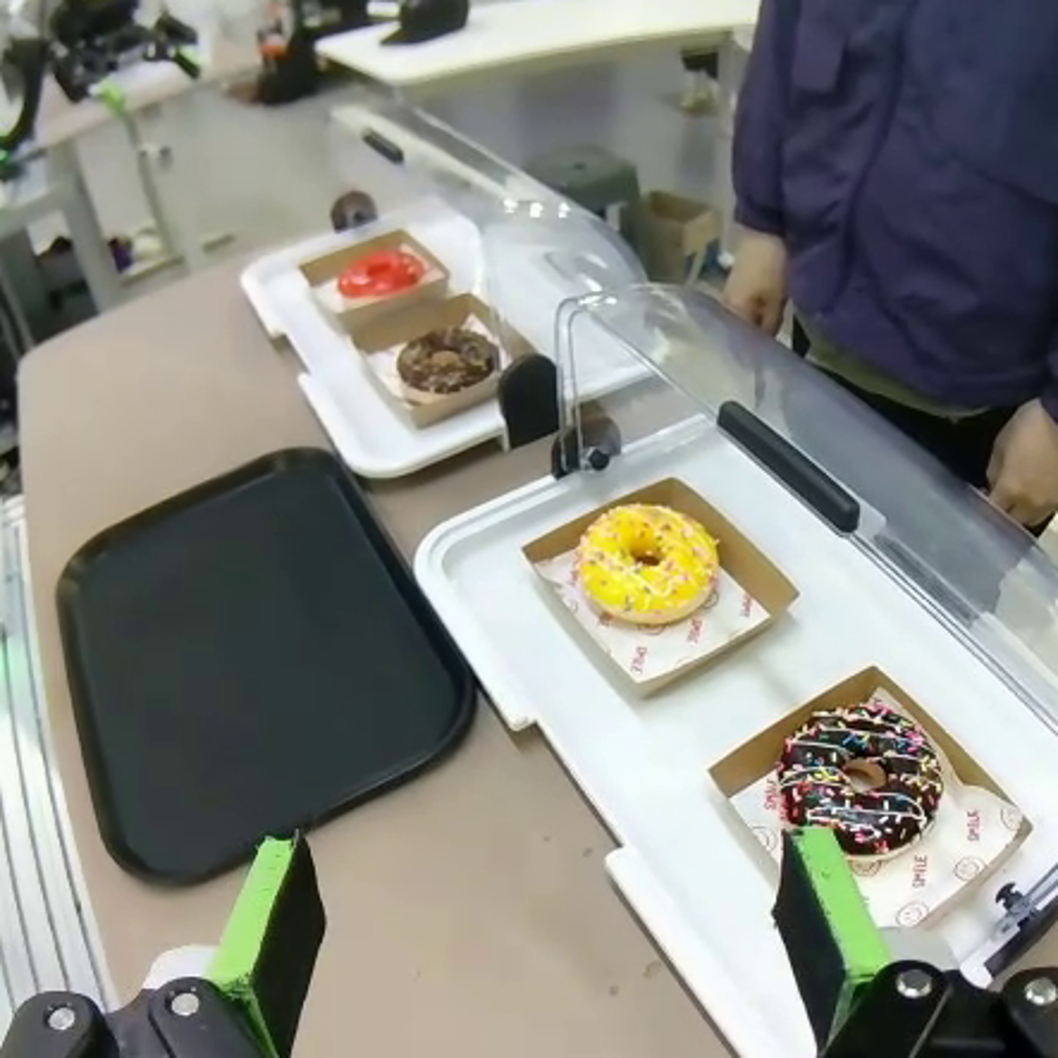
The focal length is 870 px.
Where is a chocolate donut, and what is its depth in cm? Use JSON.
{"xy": [870, 741], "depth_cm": 46.7}
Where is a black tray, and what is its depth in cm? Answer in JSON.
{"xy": [263, 667], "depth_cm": 58.7}
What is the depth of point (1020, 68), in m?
0.463
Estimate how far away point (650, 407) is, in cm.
67.8
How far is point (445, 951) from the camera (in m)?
0.460
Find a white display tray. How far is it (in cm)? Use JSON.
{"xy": [636, 753], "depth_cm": 51.2}
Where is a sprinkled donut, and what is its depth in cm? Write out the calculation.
Pixel: (646, 560)
Edges: (579, 564), (717, 564)
Size in the image = 717 - 579 = 138 px
Actual size: about 9.1 cm
Depth = focal length * actual size / size in the image = 870 * 9.1 / 138 = 57.4 cm
